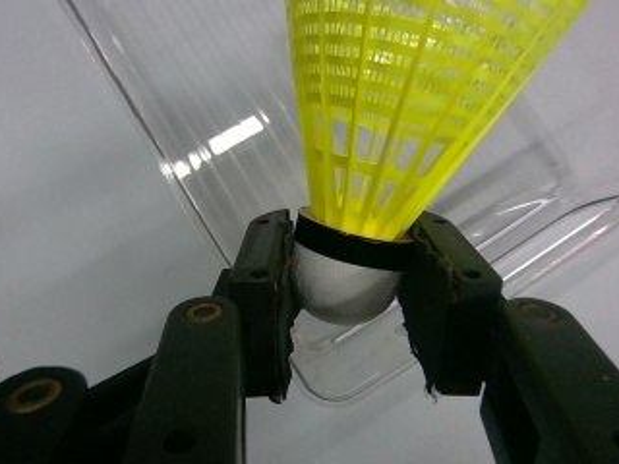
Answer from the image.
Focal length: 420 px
Say how far the tray near (575, 207) is from the spot at (51, 215). Give it in cm. Digits only. Answer: 24.4
In this picture, how far from the camera is the tray near (575, 207)? Give it in cm. Digits only. Answer: 20.1
How far into the scene is the spot at (244, 64), counting from the camera? Give it in cm. Digits only. Answer: 19.9
